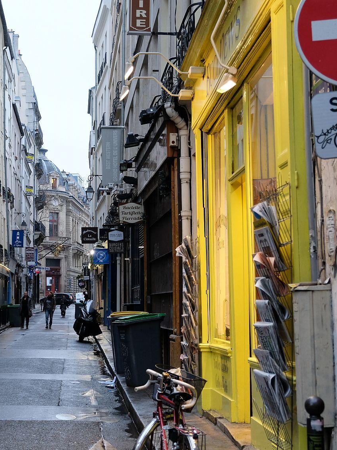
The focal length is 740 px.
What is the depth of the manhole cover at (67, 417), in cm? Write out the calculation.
Edge pixels: (55, 416), (76, 417)
Physical size: about 25.9 cm
Size in the image = sqrt((76 - 55)^2 + (417 - 416)^2) = 21 px
Distance = focal length * physical size / size in the image = 740 * 25.9 / 21 = 912.7 cm
